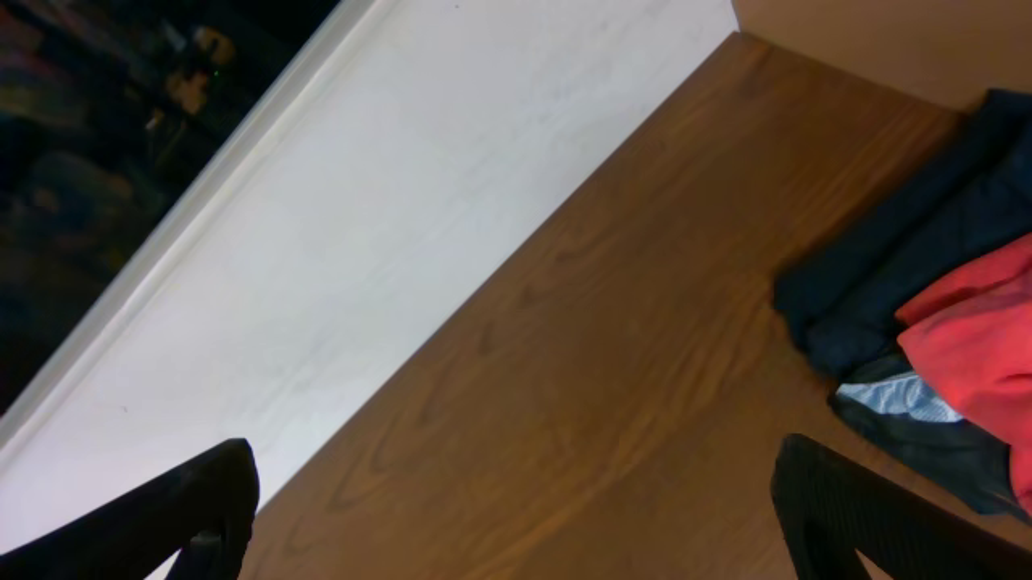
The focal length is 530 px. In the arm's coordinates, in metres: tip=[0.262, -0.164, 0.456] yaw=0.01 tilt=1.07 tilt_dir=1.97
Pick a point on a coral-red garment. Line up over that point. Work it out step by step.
Coral-red garment: at (965, 343)
Spot straight below the gripper: (839, 561)
Gap right in the picture: about 0.120 m
Gap up in the picture: about 0.122 m
Picture right, in the arm's axes = (cos(yaw), sin(yaw)) = (cos(0.01), sin(0.01)) = (1.000, 0.010)
Picture up, in the arm's axes = (-sin(yaw), cos(yaw)) = (-0.010, 1.000)
Move = gap right * picture right + gap up * picture up = 0.120 * (1.000, 0.010) + 0.122 * (-0.010, 1.000) = (0.119, 0.123) m
Goal = tip + move = (0.262, -0.164) + (0.119, 0.123) = (0.381, -0.041) m
Length of the move = sqrt(0.119^2 + 0.123^2) = 0.171 m
Lined up before moving (within 0.02 m)? 0.171 >= 0.02, so no
